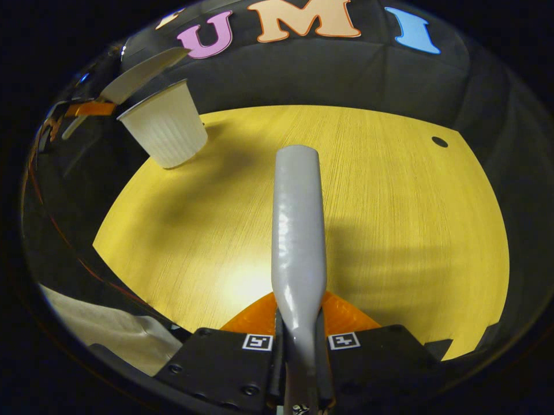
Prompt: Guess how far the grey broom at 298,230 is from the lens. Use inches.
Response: Roughly 4.5 in.

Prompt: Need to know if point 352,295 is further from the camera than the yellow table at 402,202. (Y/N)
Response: N

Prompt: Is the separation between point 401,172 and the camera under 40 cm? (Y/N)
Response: Y

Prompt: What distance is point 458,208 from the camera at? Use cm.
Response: Looks like 17.7 cm.

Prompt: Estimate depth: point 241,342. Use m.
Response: About 0.065 m.

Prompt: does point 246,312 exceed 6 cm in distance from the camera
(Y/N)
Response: Y

